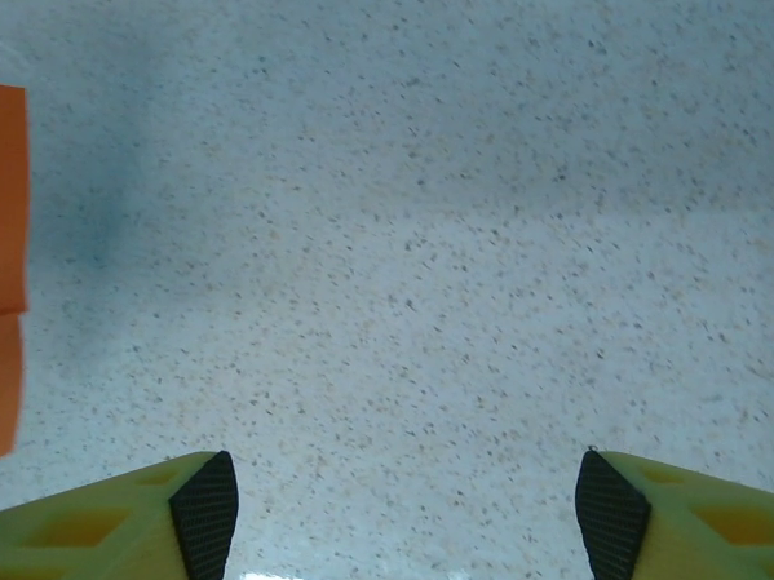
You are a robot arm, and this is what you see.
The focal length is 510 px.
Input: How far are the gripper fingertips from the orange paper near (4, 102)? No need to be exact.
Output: 0.25 m
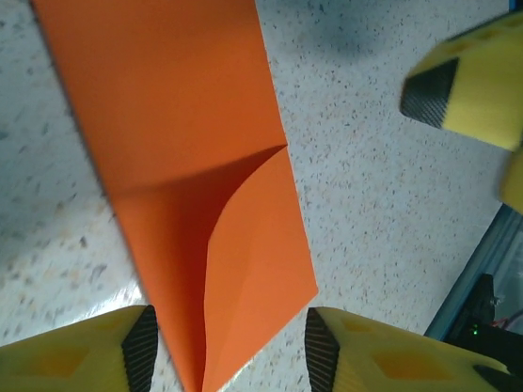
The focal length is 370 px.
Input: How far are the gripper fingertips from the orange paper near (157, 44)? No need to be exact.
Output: 0.10 m
